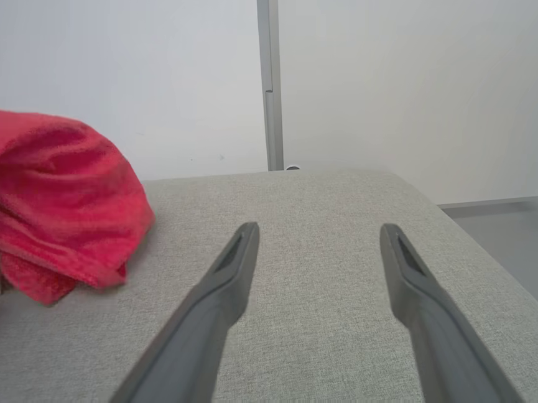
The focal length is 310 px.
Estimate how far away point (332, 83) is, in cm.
68.1
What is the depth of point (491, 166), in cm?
86.5
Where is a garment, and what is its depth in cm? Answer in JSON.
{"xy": [25, 175], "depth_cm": 21.4}
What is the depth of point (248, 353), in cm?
21.6
